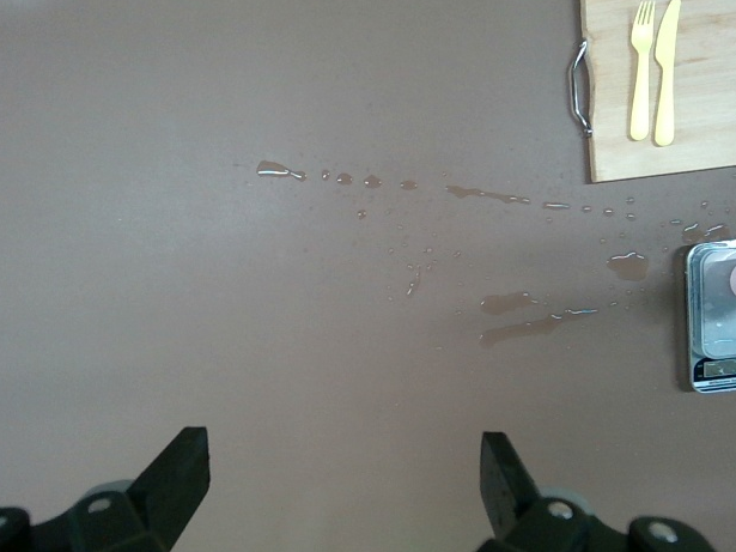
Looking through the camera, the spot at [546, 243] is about 61.2 cm away.
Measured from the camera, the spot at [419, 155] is 60.0 cm away.
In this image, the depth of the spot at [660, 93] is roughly 56.9 cm.
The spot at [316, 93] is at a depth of 59.2 cm.
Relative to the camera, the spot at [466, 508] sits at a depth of 65.7 cm.
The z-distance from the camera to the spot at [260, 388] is 64.2 cm.
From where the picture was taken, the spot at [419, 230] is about 61.3 cm away.
